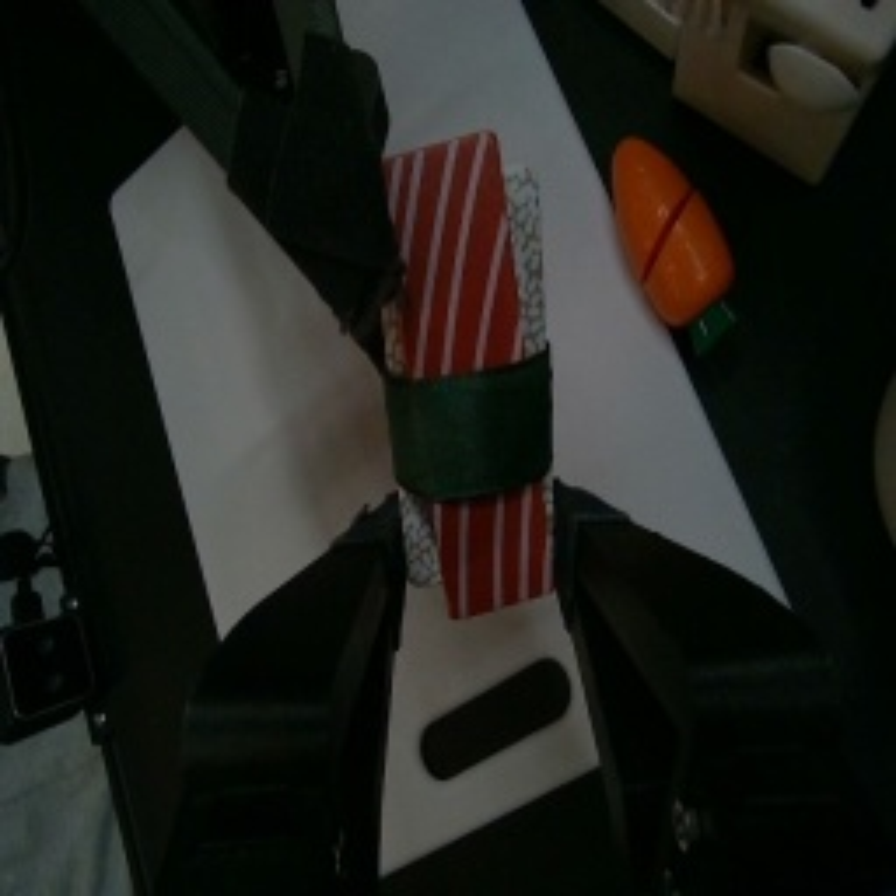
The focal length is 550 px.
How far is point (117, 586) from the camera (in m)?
0.369
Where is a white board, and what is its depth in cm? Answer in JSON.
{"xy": [260, 421], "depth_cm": 34.4}
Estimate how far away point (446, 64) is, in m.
0.325
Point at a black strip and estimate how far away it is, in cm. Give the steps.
Location: (488, 729)
Edges: (421, 759), (569, 678)
Size in pixels = sqrt((569 - 421)^2 + (759 - 678)^2) = 169 px
Actual size ≈ 8.7 cm
Depth = focal length * actual size / size in pixels = 550 * 8.7 / 169 = 28.3 cm
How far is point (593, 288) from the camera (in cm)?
28.8
